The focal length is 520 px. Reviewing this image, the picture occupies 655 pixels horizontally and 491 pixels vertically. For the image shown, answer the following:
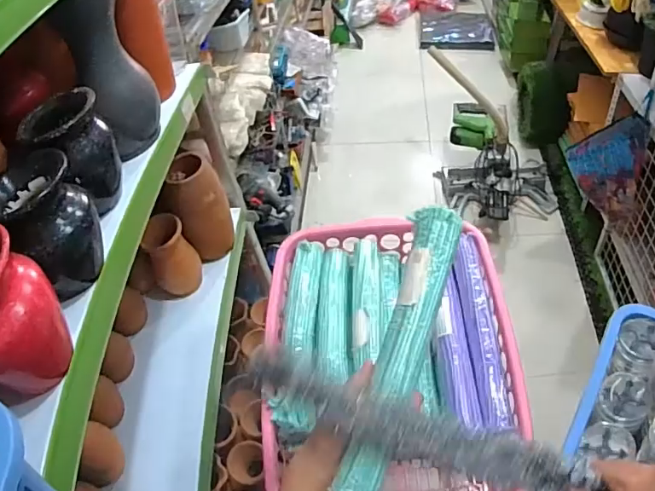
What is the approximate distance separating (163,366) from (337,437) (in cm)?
64.4

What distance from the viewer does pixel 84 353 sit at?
1.810ft

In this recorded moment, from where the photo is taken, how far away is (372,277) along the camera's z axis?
2.510ft

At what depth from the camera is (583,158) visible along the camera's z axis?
4.382 ft

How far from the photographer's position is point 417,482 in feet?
2.22

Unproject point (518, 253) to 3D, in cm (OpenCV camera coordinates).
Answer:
(71.0, 3.5, 185.9)

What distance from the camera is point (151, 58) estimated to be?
794mm

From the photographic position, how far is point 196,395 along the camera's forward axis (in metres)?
0.95

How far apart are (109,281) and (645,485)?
63.6cm

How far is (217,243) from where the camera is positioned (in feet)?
3.69

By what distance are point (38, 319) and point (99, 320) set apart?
0.413 feet

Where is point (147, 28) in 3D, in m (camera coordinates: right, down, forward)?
(-0.313, -0.346, 0.778)

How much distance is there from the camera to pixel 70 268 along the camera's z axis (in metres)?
0.56

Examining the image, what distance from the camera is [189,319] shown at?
1.08 m

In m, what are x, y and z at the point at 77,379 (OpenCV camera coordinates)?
(-0.287, 0.151, 0.529)
